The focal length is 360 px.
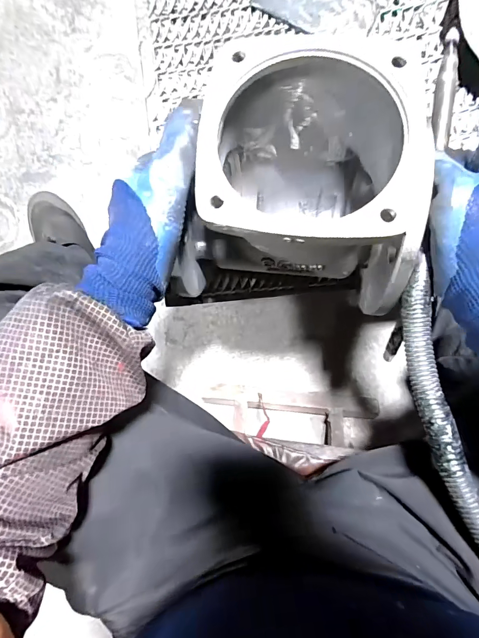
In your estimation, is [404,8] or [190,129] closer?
[190,129]

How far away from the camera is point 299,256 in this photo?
1.009 ft

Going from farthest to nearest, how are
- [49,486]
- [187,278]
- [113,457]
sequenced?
1. [187,278]
2. [113,457]
3. [49,486]

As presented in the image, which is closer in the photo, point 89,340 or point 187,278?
point 89,340

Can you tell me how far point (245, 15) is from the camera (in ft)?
1.37

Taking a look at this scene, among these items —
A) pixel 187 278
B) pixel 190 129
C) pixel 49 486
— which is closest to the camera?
pixel 49 486

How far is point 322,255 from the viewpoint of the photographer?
30.7 cm

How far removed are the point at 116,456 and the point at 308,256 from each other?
232mm

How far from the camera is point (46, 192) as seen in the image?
63.3cm

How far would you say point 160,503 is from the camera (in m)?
0.29

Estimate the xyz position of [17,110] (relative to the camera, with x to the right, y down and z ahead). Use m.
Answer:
(-0.401, -0.375, 0.646)

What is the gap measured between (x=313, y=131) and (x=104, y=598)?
0.44 metres

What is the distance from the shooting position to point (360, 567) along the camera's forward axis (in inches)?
10.69

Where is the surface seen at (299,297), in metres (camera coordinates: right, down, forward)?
(0.106, -0.039, 0.634)

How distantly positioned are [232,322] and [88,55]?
1.738ft

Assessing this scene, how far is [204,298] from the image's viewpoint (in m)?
0.46

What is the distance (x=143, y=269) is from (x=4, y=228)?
0.59m

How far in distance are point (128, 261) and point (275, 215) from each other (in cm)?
10.5

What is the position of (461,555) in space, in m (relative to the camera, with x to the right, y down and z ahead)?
(0.171, 0.182, 0.276)

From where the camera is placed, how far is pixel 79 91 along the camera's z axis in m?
0.63

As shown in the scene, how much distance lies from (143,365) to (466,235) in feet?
1.84

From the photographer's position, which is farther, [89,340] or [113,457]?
[113,457]

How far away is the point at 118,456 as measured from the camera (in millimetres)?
296
